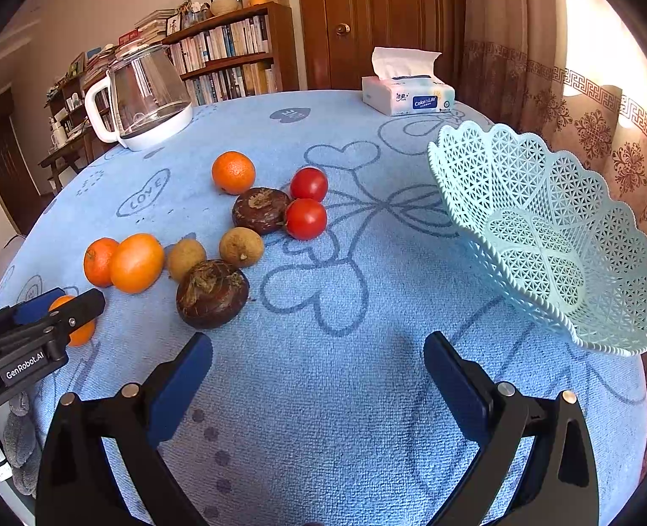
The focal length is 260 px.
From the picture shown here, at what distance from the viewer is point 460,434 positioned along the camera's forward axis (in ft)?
0.287

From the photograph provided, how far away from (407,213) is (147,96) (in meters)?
0.450

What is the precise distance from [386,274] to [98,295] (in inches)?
7.65

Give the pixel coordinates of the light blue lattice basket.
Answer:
(547, 234)

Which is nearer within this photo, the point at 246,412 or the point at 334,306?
the point at 246,412

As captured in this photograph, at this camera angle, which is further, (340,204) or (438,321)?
(340,204)

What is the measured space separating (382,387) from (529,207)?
207 millimetres

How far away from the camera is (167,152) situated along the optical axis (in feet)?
0.974

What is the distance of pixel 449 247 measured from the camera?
16.0 centimetres

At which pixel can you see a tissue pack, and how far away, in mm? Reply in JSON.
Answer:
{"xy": [407, 94], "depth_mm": 301}

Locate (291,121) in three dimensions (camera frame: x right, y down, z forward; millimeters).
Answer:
(-43, -196, 321)

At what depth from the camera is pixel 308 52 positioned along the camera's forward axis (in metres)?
1.010

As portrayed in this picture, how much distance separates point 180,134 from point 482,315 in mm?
460

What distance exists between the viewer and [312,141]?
267mm

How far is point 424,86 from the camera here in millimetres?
300

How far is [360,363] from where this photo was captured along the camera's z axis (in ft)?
0.382

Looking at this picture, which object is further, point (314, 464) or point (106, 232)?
point (106, 232)

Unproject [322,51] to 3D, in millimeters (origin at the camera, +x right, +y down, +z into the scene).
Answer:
(4, -1065, 995)

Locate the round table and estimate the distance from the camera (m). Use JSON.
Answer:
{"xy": [318, 429], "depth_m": 0.097}

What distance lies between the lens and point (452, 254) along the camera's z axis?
0.157 m
